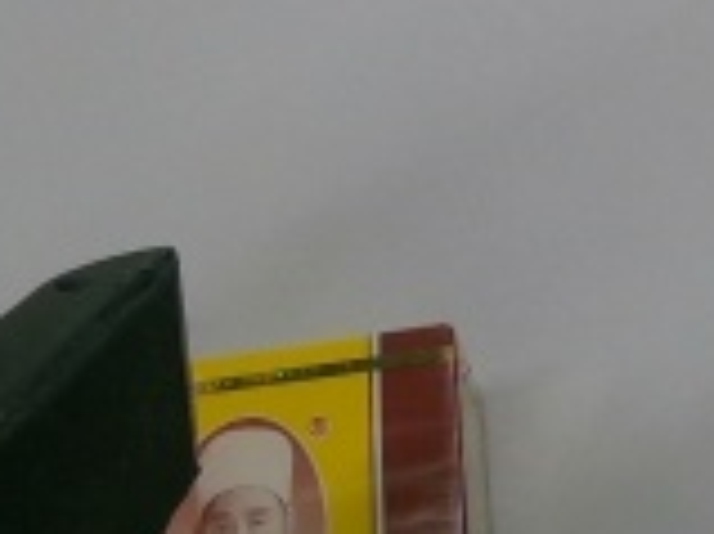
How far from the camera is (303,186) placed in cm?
18.7

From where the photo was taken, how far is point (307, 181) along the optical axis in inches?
7.38

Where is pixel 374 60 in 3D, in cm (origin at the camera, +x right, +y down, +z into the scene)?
(0.4, -4.2, 19.9)

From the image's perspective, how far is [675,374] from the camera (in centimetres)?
14.7

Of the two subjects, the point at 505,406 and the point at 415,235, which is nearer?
the point at 505,406

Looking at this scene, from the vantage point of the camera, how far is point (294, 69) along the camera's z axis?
20.4cm

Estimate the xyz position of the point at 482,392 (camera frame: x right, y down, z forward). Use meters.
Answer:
(0.021, 0.020, 0.155)

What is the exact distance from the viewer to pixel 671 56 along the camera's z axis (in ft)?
0.592

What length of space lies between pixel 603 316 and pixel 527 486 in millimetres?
31

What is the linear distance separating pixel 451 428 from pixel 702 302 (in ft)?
0.170

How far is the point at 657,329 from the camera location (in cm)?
15.2

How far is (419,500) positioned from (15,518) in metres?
0.063

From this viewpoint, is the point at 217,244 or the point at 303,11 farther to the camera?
the point at 303,11

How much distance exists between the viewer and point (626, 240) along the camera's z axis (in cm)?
16.2

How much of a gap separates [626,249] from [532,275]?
17 mm

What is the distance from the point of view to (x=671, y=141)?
17.0 cm

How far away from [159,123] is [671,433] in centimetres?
12.0

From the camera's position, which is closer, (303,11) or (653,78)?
(653,78)

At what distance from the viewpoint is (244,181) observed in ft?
0.628

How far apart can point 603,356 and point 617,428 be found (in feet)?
0.040

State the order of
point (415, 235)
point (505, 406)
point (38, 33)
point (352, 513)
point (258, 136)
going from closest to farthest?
point (352, 513)
point (505, 406)
point (415, 235)
point (258, 136)
point (38, 33)

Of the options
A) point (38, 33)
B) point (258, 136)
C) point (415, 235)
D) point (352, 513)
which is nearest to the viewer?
point (352, 513)

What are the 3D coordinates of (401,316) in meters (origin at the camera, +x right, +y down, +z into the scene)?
(0.008, 0.008, 0.166)
